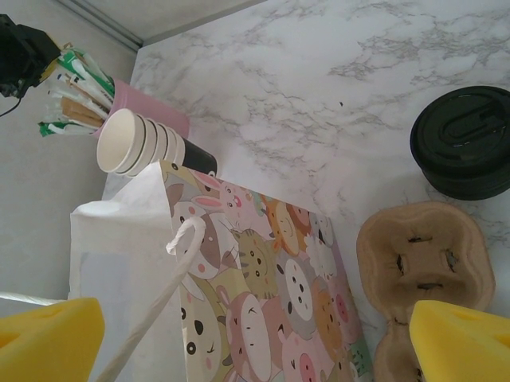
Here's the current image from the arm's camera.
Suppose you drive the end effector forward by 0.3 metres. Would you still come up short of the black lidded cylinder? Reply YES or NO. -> NO
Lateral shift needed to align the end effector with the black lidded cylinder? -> right: 0.173 metres
